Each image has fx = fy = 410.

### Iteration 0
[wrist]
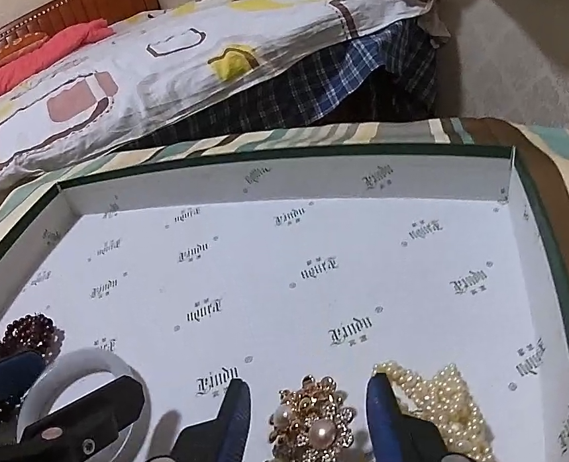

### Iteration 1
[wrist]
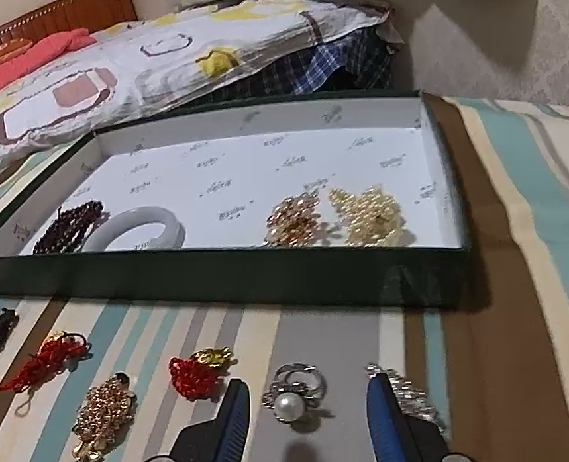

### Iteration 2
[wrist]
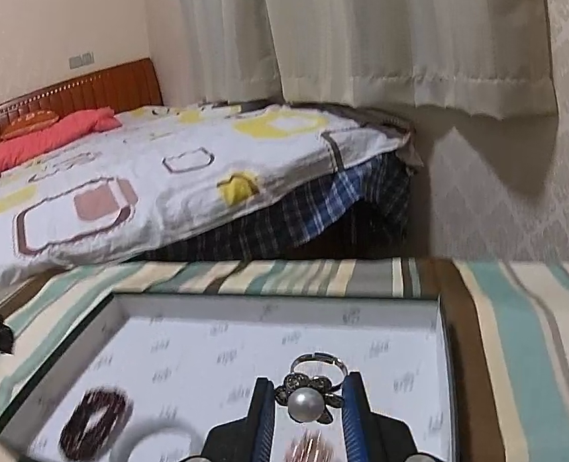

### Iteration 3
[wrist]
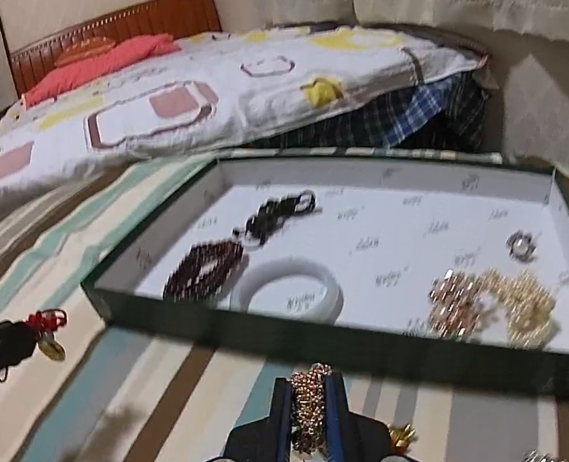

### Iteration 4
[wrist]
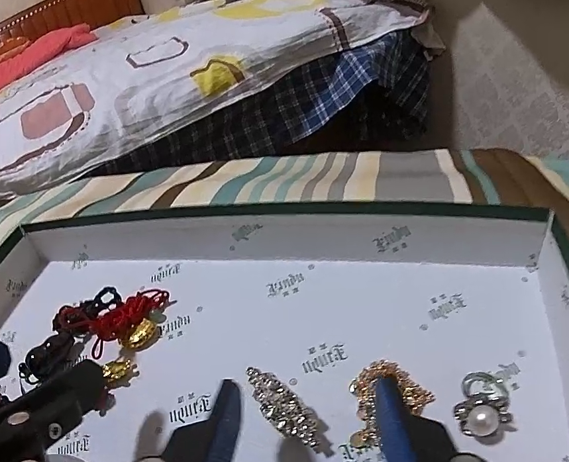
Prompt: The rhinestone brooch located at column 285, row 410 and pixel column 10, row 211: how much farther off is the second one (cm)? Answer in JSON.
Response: {"estimate_cm": 25}

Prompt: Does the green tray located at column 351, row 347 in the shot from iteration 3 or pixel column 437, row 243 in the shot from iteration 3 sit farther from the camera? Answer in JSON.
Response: {"estimate": "pixel column 437, row 243 in the shot from iteration 3"}

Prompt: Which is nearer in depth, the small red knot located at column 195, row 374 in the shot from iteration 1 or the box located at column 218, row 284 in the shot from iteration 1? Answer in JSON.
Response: {"estimate": "small red knot"}

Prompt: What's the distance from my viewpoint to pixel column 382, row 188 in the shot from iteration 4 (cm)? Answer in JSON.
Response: {"estimate_cm": 24}

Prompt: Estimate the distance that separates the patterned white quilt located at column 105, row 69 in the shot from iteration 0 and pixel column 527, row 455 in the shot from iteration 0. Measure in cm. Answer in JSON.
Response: {"estimate_cm": 83}

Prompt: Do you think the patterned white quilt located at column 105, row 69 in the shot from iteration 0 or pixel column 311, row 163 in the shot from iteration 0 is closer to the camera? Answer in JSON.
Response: {"estimate": "pixel column 311, row 163 in the shot from iteration 0"}

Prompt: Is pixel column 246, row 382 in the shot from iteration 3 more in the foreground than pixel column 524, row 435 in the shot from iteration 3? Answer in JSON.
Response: {"estimate": false}

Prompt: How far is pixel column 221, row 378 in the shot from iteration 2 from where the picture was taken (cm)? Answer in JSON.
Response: {"estimate_cm": 31}

